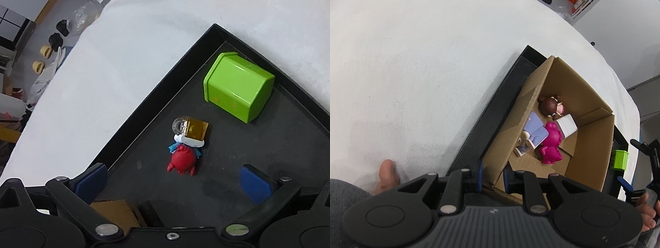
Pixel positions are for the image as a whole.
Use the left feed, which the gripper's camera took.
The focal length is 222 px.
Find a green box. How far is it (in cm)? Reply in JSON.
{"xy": [240, 90], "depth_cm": 17.0}
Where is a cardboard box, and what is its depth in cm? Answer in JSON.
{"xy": [119, 214], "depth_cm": 19.9}
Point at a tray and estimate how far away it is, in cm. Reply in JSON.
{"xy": [300, 151], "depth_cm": 16.9}
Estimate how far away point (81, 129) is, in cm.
34.0
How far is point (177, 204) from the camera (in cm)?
21.9
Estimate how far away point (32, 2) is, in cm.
171.1
